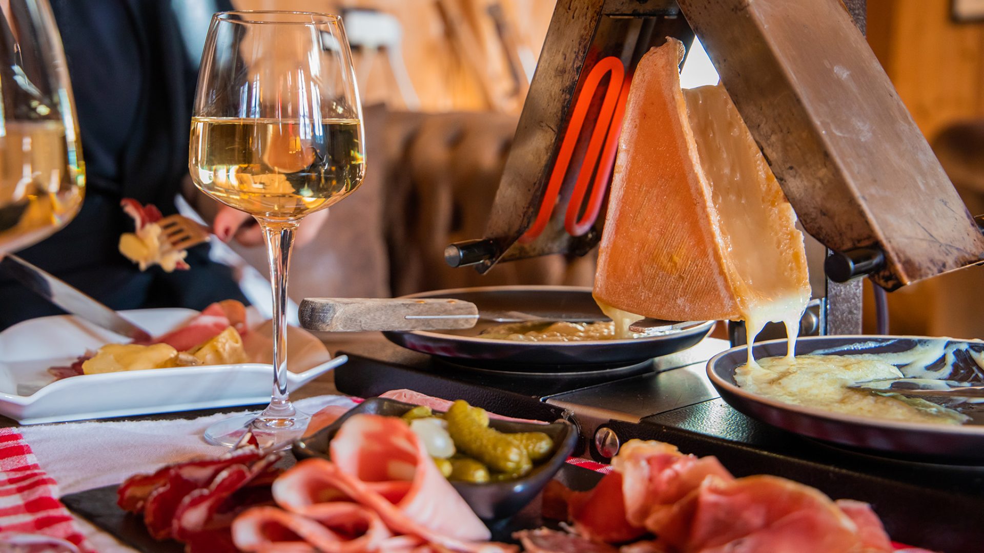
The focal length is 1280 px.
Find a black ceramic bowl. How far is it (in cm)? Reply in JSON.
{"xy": [472, 494], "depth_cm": 52.0}
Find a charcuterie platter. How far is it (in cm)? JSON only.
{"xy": [441, 515], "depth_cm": 50.4}
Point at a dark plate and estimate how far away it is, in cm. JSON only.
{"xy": [542, 348], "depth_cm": 72.1}
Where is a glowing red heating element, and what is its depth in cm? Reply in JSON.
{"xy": [591, 156], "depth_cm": 81.7}
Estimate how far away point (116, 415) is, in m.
0.74
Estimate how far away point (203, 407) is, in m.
0.76
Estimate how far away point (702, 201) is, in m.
0.66
